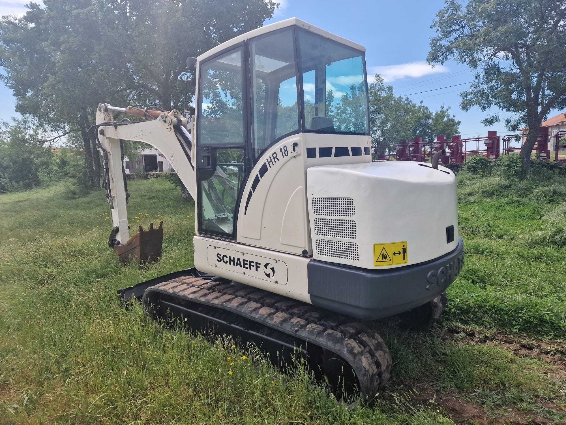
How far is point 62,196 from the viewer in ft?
65.6

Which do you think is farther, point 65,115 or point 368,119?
point 65,115

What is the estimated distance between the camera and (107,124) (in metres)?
5.62

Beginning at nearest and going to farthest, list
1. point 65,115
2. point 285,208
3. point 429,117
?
point 285,208, point 65,115, point 429,117

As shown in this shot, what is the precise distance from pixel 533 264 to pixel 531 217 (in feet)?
12.5

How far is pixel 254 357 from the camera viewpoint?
329 centimetres

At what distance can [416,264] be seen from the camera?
9.11ft

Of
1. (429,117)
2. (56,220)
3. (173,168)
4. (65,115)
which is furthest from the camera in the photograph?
(429,117)

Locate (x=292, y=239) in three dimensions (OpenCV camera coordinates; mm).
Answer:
(72, 211, 2957)

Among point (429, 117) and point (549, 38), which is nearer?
point (549, 38)

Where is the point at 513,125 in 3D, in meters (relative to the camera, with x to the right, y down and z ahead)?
(8.87, -3.33, 14.58)

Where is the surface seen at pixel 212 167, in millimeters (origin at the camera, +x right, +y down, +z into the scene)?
(-672, -424, 3605)

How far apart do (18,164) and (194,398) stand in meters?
31.1

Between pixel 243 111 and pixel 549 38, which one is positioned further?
pixel 549 38

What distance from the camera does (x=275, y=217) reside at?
306 cm

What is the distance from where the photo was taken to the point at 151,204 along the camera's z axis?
14547mm

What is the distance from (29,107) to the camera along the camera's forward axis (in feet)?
57.8

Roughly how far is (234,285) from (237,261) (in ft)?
1.70

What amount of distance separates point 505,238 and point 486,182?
6378 millimetres

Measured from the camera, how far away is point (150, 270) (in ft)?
18.5

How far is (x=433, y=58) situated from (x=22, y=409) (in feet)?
56.0

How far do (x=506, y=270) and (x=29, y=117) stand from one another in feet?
71.7

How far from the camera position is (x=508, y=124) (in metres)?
14.6
